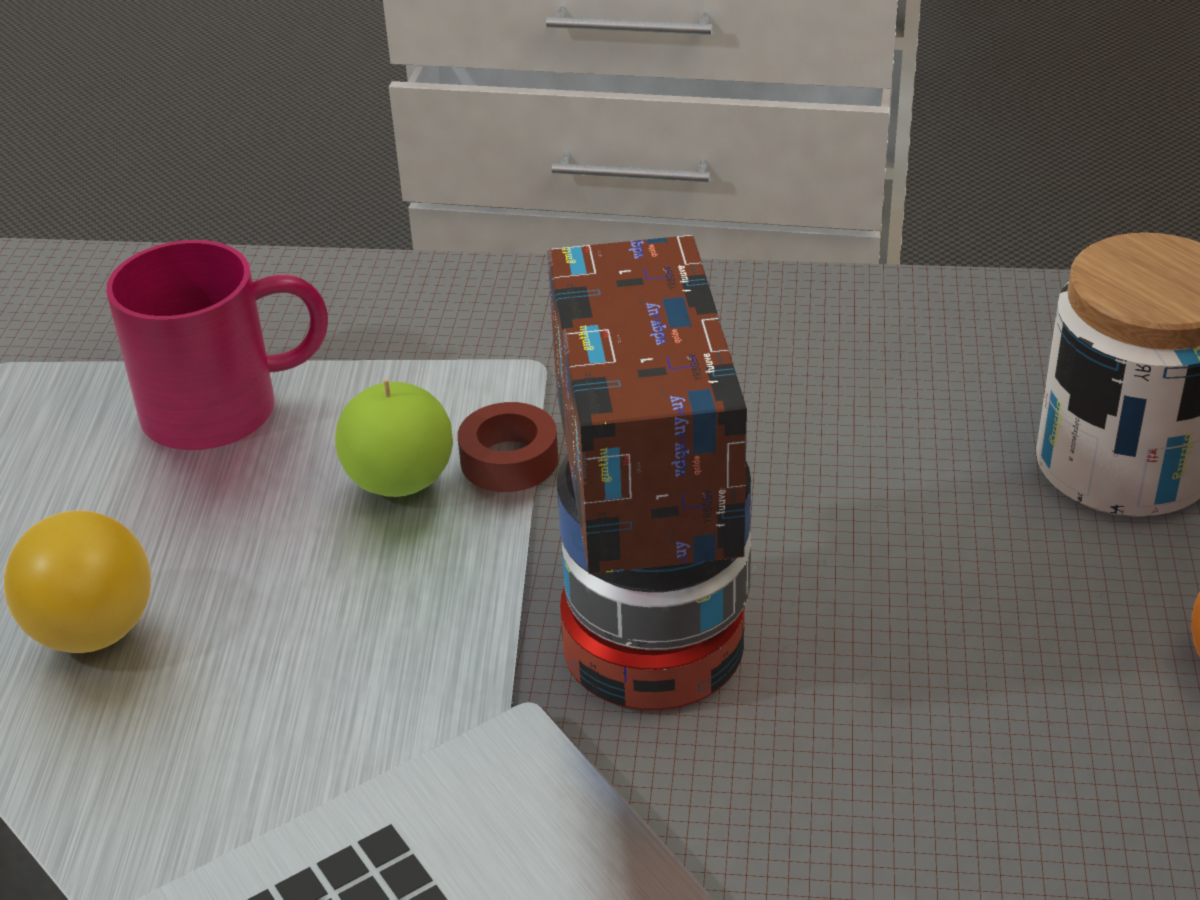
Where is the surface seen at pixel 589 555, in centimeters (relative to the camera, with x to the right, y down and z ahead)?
(-0.4, 4.3, 73.0)

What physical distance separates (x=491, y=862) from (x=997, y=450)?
14.71 inches

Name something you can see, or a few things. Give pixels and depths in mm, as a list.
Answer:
- box (647, 405): 695 mm
- ball (77, 581): 815 mm

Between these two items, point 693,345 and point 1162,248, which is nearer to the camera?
point 693,345

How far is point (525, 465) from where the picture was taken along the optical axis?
0.929 m

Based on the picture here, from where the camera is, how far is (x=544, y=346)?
104.1 centimetres

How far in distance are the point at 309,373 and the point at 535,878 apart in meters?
0.391

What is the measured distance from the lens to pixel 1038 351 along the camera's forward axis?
3.346 ft

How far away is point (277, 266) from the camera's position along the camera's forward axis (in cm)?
111.7

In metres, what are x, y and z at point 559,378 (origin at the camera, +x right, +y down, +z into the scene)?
(-0.018, -0.032, 0.796)

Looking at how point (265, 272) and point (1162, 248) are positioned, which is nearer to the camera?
point (1162, 248)

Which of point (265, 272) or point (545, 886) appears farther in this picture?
point (265, 272)

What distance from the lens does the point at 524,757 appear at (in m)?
0.781

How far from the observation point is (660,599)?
778 millimetres

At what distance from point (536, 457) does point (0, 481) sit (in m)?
0.288

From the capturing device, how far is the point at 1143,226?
9.287 ft

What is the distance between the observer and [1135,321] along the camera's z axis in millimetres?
837

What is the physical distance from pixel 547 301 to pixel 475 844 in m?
0.416
